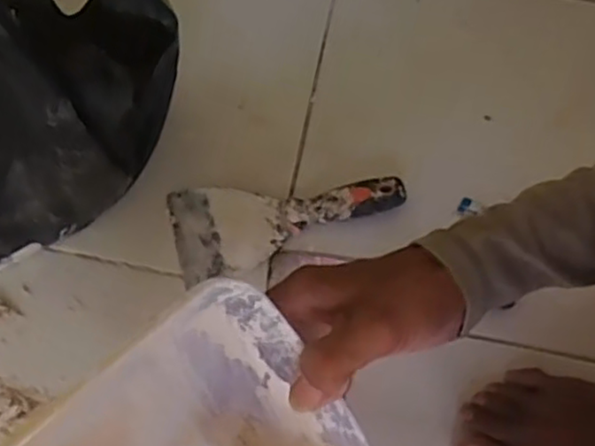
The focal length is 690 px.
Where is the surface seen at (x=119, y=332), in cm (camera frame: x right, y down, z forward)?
(-14.2, 8.7, 54.7)

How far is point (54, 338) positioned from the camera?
1.779ft

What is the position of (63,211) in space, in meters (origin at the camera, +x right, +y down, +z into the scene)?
(-0.186, -0.009, 0.544)

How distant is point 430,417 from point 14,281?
1.147 ft

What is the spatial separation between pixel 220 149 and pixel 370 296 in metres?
0.333

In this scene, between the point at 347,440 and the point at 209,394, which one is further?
the point at 209,394

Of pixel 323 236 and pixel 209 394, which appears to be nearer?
pixel 209 394

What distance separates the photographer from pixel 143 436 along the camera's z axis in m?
0.365

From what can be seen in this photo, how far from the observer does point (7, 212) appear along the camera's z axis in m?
0.523

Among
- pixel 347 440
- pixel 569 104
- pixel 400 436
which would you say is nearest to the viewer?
pixel 347 440

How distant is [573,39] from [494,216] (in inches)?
18.14

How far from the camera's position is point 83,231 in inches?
22.89

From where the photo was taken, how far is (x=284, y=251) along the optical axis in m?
0.586

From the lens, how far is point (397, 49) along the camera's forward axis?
0.713m

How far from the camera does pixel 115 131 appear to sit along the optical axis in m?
0.526

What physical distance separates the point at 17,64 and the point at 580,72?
589 millimetres

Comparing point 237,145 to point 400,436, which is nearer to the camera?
point 400,436

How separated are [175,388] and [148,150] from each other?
231 mm

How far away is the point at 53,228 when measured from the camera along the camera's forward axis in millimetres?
554

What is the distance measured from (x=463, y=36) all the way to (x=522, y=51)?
0.216ft

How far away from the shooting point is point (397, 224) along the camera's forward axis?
615 mm

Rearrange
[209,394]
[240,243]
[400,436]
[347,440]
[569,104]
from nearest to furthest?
[347,440] → [209,394] → [400,436] → [240,243] → [569,104]

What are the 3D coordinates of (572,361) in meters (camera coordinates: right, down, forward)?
(0.223, 0.112, 0.568)
